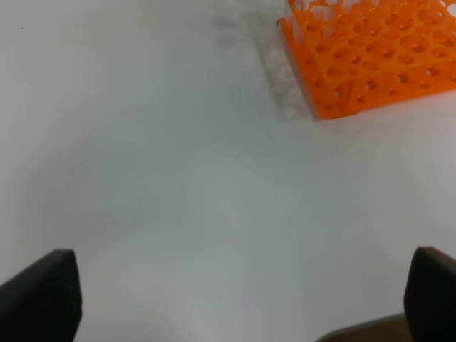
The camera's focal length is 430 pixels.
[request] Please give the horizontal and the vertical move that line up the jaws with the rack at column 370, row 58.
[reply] 0.147 m to the right, 0.007 m up
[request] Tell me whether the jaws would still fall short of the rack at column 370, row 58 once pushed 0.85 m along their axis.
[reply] no
